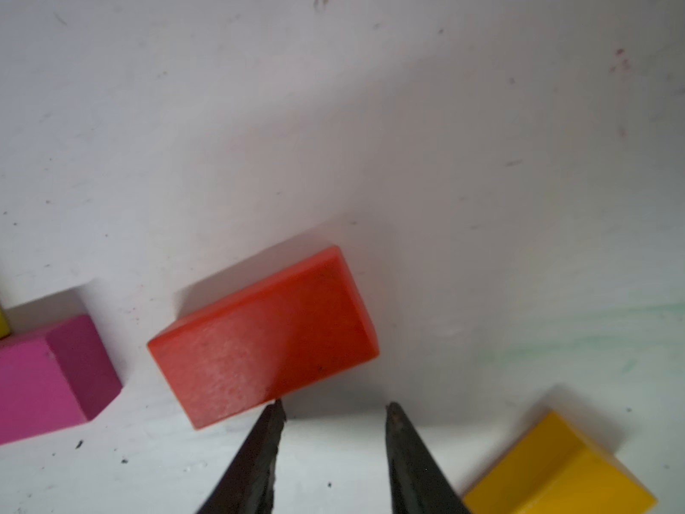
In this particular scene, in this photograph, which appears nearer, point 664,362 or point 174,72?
point 174,72

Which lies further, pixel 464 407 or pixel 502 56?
pixel 464 407

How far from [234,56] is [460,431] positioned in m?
0.13

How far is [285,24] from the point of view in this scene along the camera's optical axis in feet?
0.24

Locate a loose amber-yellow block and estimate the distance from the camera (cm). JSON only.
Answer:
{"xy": [556, 471], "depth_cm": 9.0}

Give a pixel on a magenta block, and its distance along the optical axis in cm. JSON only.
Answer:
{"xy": [4, 392], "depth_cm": 7.9}

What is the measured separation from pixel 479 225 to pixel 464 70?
39 mm

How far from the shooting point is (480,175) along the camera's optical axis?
0.273 ft

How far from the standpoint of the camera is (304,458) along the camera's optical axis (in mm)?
102

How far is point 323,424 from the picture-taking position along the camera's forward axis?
10.0cm

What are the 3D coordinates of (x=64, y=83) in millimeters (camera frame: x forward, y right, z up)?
(75, -77, 45)

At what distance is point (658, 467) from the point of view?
103 mm

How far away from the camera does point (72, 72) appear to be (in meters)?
0.07

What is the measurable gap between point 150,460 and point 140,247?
0.07 metres

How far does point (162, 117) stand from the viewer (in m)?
0.08

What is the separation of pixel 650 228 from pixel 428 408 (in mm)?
81

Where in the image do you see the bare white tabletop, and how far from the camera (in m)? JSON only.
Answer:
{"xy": [494, 177], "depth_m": 0.083}

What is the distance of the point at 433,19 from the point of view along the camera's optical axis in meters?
0.07

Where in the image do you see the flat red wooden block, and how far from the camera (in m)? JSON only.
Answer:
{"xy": [263, 339], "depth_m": 0.075}

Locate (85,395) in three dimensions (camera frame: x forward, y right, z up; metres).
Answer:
(0.083, -0.078, -0.039)
